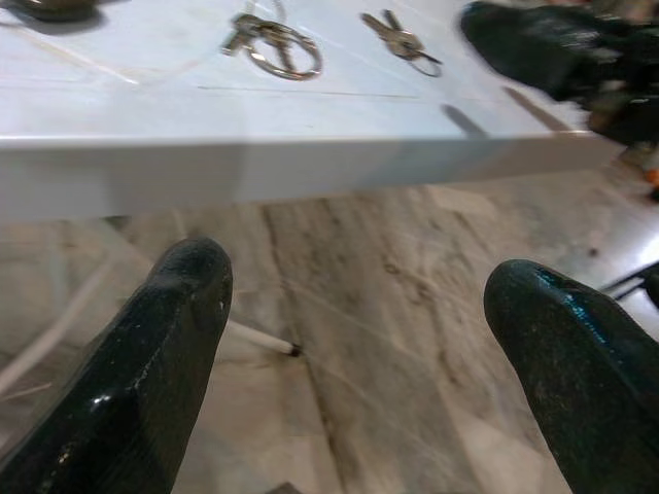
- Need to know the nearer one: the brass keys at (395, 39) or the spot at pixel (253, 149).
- The spot at pixel (253, 149) is closer to the camera.
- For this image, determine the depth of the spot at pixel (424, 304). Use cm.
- Its depth is about 108.8 cm.
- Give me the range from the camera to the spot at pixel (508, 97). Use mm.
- The camera is 278 mm from the spot at pixel (508, 97).
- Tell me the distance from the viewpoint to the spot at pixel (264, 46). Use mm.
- It's roughly 220 mm from the lens.
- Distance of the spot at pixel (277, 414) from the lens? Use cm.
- It's roughly 82.7 cm from the lens.
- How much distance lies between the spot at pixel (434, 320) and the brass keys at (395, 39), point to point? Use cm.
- Approximately 87.5 cm.
